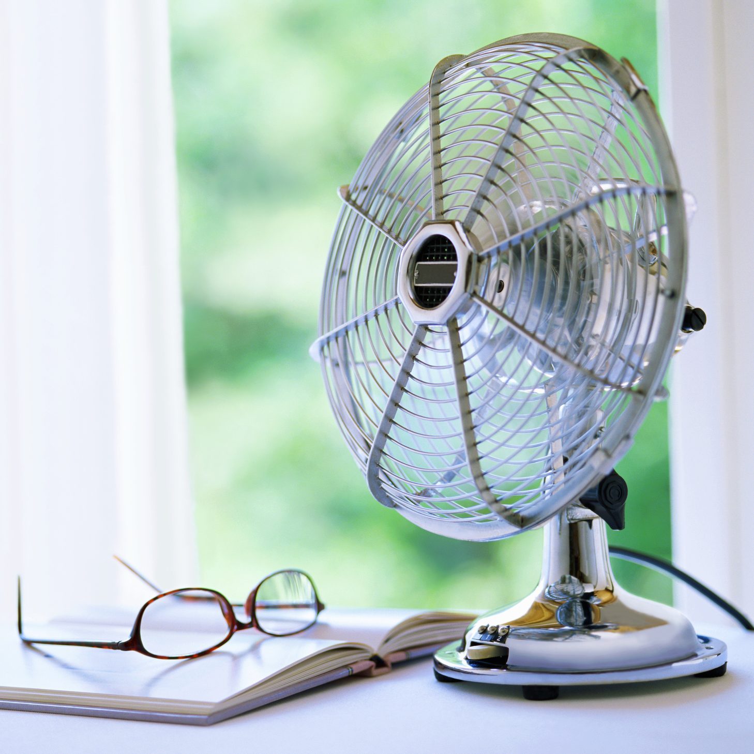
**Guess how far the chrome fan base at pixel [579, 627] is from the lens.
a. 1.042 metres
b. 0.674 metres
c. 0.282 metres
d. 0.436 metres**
b

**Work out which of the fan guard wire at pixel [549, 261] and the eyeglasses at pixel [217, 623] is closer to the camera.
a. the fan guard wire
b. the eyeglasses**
a

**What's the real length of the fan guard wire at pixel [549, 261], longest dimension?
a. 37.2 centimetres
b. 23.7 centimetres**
b

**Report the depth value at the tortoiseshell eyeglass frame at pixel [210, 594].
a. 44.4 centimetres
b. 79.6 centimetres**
b

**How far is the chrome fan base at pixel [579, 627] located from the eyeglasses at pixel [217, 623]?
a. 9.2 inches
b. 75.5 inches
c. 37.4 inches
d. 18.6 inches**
a

